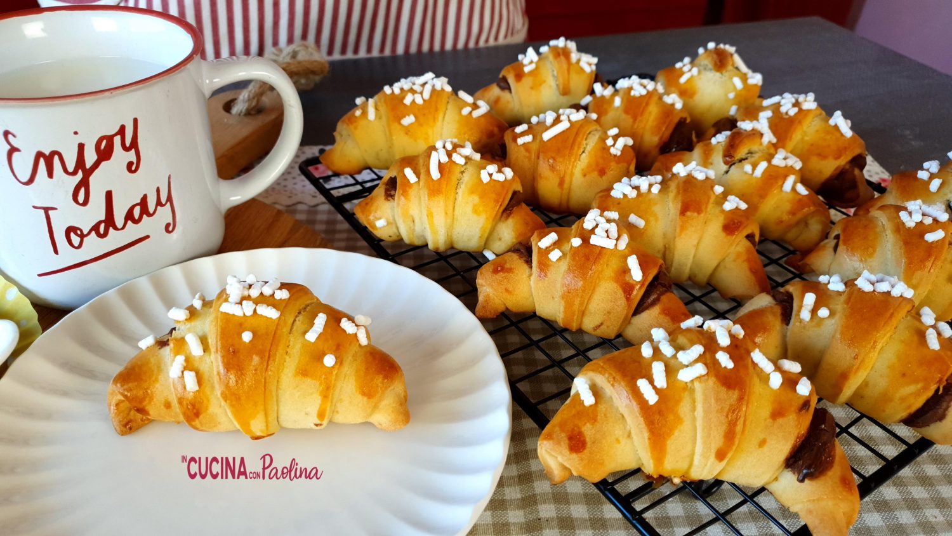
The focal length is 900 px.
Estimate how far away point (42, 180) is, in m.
0.323
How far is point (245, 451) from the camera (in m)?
0.311
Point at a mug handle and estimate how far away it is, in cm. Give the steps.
Pixel: (289, 127)
Endpoints: (252, 57), (262, 190)
Apparent span = √((262 - 252)² + (190 - 57)²) = 133 px
True span ≈ 5.8 cm
Distance = focal length × true span / apparent span = 900 × 5.8 / 133 = 39.2 cm
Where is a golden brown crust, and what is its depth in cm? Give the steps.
Pixel: (260, 372)
Endpoints: (114, 378), (400, 369)
Apparent span = √((400 - 114)² + (378 - 369)²) = 286 px
True span ≈ 9.8 cm
Distance = focal length × true span / apparent span = 900 × 9.8 / 286 = 30.8 cm
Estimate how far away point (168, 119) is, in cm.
33.9
